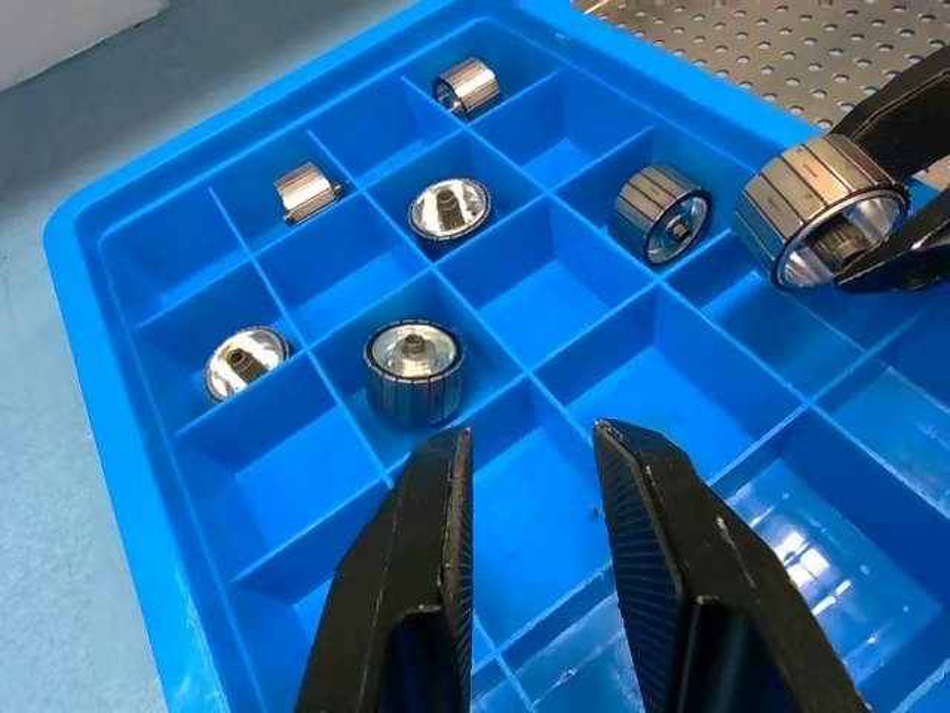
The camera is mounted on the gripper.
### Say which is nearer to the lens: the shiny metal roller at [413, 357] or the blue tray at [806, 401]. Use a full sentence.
Of the shiny metal roller at [413, 357] and the blue tray at [806, 401], the camera is closer to the blue tray.

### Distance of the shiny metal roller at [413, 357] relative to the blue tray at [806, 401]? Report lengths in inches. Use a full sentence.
A straight line from the blue tray at [806, 401] to the shiny metal roller at [413, 357] would be 5 in long.

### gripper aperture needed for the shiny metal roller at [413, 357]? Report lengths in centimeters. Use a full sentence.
A gripper closing on the shiny metal roller at [413, 357] needs an opening of about 3 cm.

